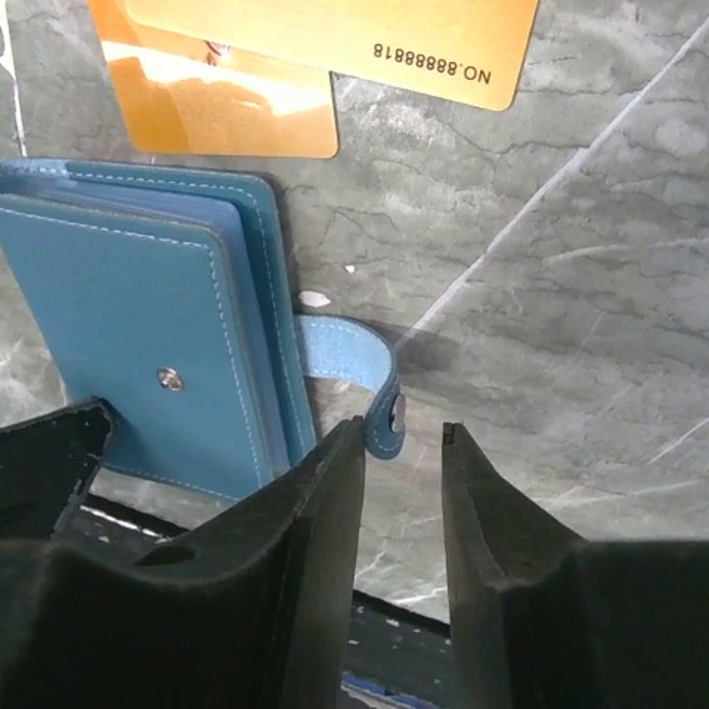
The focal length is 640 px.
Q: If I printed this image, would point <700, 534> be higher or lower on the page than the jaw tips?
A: Lower.
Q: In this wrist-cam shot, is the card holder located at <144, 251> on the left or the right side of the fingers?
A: Left.
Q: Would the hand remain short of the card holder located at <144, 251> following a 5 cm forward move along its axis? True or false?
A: False.
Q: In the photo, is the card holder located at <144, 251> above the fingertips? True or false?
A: True.
